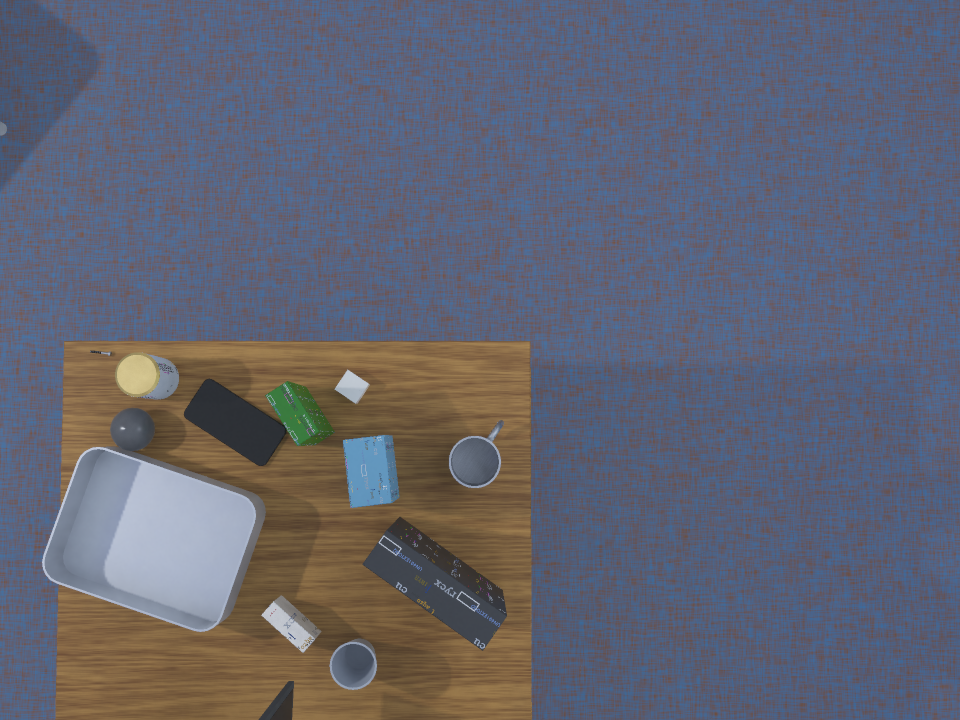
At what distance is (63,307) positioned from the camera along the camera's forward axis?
100.79 inches

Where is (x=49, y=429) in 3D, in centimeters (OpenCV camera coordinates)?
(-92.5, 14.9, 254.2)

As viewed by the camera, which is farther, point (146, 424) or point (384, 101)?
point (384, 101)

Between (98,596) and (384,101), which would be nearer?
(98,596)

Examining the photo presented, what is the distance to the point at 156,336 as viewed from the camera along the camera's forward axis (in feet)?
8.387

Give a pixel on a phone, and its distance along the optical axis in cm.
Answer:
[235, 422], 184.9 cm

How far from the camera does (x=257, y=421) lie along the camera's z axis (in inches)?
72.82

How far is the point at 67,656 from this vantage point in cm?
183.3

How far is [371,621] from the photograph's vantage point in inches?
72.35

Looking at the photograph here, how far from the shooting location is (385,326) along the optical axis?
8.396 feet

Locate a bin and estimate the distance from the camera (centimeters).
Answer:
(154, 537), 184.2 centimeters

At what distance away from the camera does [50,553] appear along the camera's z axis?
1780mm

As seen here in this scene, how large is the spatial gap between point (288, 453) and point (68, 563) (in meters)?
0.380

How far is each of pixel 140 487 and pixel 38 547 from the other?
0.819 m

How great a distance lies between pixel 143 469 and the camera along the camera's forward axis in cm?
184.9

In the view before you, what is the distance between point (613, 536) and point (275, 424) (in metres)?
0.952

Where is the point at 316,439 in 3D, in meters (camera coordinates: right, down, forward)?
(-0.244, 0.119, 1.766)

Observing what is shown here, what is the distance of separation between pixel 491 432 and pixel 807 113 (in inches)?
49.56
